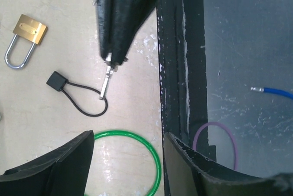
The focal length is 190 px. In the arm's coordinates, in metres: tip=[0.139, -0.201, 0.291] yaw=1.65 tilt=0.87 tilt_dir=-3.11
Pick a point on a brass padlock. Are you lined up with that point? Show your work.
Brass padlock: pixel (25, 41)
Where the gripper would land, going straight down: (126, 119)
Gap right in the image ~ -0.222 m
Gap up in the image ~ 0.169 m
Image right, in the arm's axes = (cos(yaw), sin(yaw)) = (cos(1.65), sin(1.65)) = (-0.079, 0.997)
Image up, in the arm's axes = (-sin(yaw), cos(yaw)) = (-0.997, -0.079)
Move = gap right * image right + gap up * image up = -0.222 * (-0.079, 0.997) + 0.169 * (-0.997, -0.079) = (-0.151, -0.235) m
Goal = tip + move = (0.139, -0.201) + (-0.151, -0.235) = (-0.012, -0.436) m
Distance to move = sqrt((-0.151)**2 + (-0.235)**2) = 0.279 m
Lined up (within 0.02 m)? 0.279 >= 0.02, so no
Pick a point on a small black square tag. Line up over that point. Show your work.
Small black square tag: pixel (55, 80)
Where the gripper would land, going straight down: (126, 119)
Gap right in the image ~ -0.150 m
Gap up in the image ~ 0.082 m
Image right, in the arm's axes = (cos(yaw), sin(yaw)) = (cos(1.65), sin(1.65)) = (-0.079, 0.997)
Image up, in the arm's axes = (-sin(yaw), cos(yaw)) = (-0.997, -0.079)
Move = gap right * image right + gap up * image up = -0.150 * (-0.079, 0.997) + 0.082 * (-0.997, -0.079) = (-0.070, -0.156) m
Goal = tip + move = (0.139, -0.201) + (-0.070, -0.156) = (0.069, -0.357) m
Distance to move = sqrt((-0.070)**2 + (-0.156)**2) = 0.171 m
Lined up to begin with (within 0.02 m)? 0.171 >= 0.02, so no
